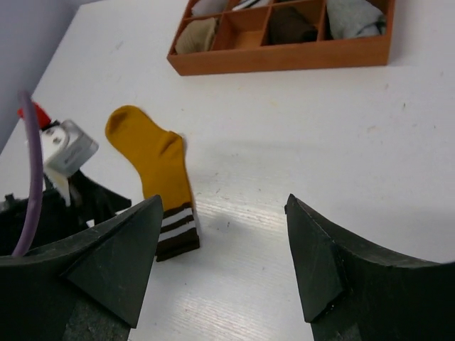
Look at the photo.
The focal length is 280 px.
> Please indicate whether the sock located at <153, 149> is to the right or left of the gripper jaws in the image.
Left
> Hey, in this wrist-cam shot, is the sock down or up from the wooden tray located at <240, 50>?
Down
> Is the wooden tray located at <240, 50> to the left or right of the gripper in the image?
Right
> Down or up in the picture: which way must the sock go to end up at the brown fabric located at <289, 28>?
Up
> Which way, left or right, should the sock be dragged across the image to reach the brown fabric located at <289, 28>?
Right
